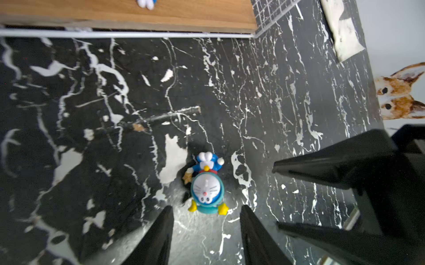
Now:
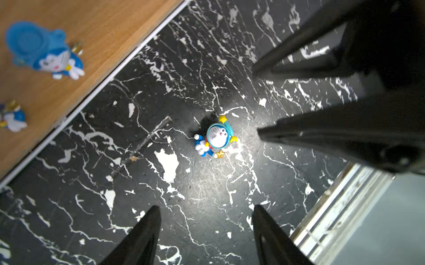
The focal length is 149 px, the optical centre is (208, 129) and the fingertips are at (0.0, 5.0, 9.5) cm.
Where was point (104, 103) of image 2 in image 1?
[144, 51]
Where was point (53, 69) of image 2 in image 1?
out of view
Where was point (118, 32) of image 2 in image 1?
[199, 10]
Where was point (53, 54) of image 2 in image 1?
out of view
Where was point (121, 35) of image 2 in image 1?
[200, 13]
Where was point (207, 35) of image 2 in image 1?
[254, 67]
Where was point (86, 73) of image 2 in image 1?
[153, 10]
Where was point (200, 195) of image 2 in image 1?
[190, 222]
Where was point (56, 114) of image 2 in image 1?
[88, 16]
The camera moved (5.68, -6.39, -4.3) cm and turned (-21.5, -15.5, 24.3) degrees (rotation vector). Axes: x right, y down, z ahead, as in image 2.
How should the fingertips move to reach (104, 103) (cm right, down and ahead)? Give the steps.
Match in image 1: (144, 51)
Lens distortion: small
Corrected for the turn = (144, 51) rotated by (21.5, 15.5, -24.3) degrees = (135, 11)
Shift in y = 11 - 103 = -92 px
Pixels from centre = 11 - 129 = -118 px
Depth = (focal length * move down - pixels from centre * move ahead) / shift = (149 * (-6.39) - (-118) * (-4.3)) / (-92) = (-952.11 - 507.4) / (-92) = -1459.51 / (-92) = 15.9 cm
Right of the camera ~ -11.0 cm
Down from the camera ~ -2.6 cm
From the fingertips = (right, down, depth) - fingertips = (-11.0, -2.6, 15.9) - (0.0, 5.0, 9.5) = (-11.0, -7.6, 6.4) cm
Between the fingers? no
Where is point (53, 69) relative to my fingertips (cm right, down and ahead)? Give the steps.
Match in image 1: out of view, so can't triangulate
Depth ~ 11.5 cm
Right of the camera ~ -12.0 cm
Down from the camera ~ -4.4 cm
From the fingertips = (right, down, depth) - fingertips = (-12.0, -4.4, 11.5) - (0.0, 5.0, 9.5) = (-12.0, -9.4, 2.0) cm
Between the fingers? no
